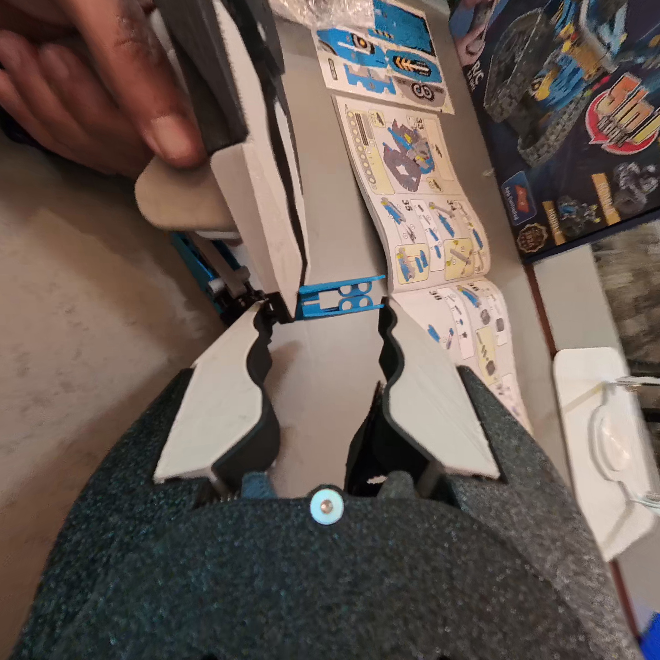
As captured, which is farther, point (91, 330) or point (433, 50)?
point (433, 50)

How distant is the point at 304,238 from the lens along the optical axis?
0.128 metres

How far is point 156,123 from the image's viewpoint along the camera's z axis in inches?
3.54

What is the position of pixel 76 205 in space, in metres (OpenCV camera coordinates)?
(-0.140, -0.069, 0.153)

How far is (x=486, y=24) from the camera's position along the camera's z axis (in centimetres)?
30.6

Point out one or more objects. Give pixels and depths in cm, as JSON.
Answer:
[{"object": "sticker sheet", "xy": [385, 64], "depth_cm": 28.3}]

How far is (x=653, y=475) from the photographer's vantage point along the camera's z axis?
1.218 feet

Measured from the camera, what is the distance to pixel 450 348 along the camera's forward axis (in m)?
0.238

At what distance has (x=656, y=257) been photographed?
2.422 m

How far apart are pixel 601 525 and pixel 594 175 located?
1.184ft

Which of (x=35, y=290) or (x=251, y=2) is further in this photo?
(x=35, y=290)

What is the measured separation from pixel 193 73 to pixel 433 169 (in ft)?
0.856

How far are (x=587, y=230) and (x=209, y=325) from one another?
34.7cm

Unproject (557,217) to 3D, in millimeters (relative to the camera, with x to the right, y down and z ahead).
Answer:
(233, -115, 285)

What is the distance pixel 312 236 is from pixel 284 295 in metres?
0.116

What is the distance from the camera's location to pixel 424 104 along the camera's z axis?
299mm

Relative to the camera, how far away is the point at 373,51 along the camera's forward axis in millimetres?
278

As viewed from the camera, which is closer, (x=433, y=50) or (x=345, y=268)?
(x=345, y=268)
